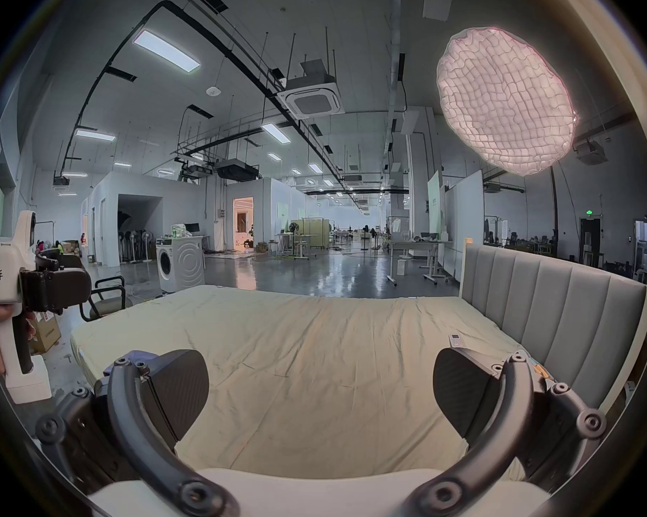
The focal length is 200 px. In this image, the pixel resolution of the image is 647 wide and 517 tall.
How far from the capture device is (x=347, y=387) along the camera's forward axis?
0.483m

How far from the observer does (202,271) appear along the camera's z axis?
2841 millimetres

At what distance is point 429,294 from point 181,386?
3.077m

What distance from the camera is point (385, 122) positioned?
6030 mm

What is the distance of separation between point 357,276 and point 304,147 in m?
5.902

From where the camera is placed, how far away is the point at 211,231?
725.4cm

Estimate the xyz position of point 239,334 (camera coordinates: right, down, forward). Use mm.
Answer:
(-351, 321, 758)

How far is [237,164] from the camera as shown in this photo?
6.259m

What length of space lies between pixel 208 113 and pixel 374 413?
815.1 cm

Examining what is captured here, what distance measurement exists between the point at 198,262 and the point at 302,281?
1871mm

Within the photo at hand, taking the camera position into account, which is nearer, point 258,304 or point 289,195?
point 258,304

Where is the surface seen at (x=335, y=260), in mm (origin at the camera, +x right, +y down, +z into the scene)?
(350, 48, 5917)

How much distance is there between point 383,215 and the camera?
7399mm

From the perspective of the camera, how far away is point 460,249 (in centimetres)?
298.4

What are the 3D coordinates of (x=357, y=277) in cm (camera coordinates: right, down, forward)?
(69.2, 38.0, 398.1)

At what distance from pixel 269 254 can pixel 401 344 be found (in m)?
6.707

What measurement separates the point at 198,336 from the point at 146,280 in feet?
13.105

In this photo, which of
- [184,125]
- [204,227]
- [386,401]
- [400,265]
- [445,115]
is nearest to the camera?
[386,401]

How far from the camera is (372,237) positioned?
737.5cm

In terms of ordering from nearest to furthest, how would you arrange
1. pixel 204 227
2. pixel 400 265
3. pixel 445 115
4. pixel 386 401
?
1. pixel 386 401
2. pixel 445 115
3. pixel 400 265
4. pixel 204 227

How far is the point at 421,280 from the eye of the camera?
11.210ft

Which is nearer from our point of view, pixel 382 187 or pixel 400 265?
pixel 400 265
